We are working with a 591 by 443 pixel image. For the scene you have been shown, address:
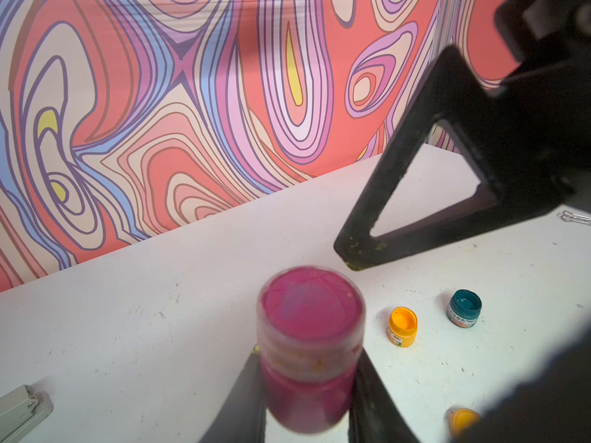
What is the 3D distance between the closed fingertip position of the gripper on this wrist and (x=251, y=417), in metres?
0.028

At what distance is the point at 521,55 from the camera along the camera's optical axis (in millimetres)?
80

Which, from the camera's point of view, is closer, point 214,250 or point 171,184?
point 214,250

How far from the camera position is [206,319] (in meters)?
0.359

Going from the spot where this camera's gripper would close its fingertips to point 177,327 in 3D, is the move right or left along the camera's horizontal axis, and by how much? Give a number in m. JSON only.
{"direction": "left", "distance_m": 0.167}

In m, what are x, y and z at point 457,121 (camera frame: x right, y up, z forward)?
(0.057, 0.033, 0.085)

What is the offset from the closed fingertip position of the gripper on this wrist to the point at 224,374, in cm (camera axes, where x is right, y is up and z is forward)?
(-8.7, -11.9, 20.1)

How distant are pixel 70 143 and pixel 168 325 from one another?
324 millimetres

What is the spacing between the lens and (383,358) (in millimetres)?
291

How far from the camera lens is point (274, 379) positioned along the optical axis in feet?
0.244

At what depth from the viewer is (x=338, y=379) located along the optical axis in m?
0.072

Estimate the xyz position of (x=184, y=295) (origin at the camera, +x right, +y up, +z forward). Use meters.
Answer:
(-0.171, -0.108, 0.397)

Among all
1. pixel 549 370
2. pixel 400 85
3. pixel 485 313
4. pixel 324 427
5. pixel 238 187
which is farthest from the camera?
pixel 400 85

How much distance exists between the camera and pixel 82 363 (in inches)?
12.96

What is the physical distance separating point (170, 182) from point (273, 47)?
0.333 meters

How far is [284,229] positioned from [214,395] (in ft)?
0.925

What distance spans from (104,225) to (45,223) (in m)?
0.081

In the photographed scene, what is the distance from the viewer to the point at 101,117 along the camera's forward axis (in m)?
0.423

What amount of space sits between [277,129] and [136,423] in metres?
0.520

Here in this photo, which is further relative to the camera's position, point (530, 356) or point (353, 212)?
point (530, 356)

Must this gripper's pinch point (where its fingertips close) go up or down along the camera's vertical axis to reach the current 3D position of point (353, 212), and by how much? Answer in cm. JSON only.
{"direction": "up", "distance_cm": 5.3}

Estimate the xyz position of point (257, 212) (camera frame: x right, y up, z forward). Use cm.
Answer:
(-8.2, 1.9, 55.8)

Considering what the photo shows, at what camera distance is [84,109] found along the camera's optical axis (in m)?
0.408

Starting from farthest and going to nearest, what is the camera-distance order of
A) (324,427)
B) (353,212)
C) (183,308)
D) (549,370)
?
(183,308), (549,370), (353,212), (324,427)

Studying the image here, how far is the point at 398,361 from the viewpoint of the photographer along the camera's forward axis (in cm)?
28.7

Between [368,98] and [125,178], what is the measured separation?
0.599m

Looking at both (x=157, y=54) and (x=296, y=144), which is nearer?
(x=157, y=54)
